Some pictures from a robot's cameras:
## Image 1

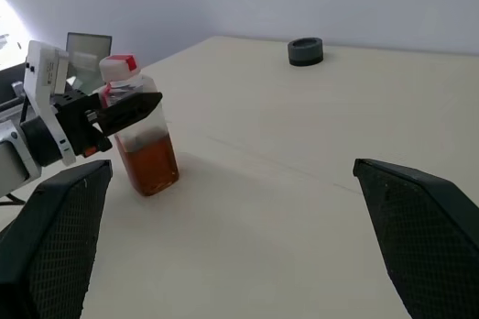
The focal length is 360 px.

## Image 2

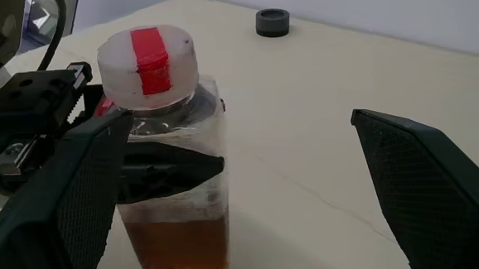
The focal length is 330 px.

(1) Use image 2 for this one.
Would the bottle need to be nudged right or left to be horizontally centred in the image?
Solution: Right.
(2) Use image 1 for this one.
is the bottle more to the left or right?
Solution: Left.
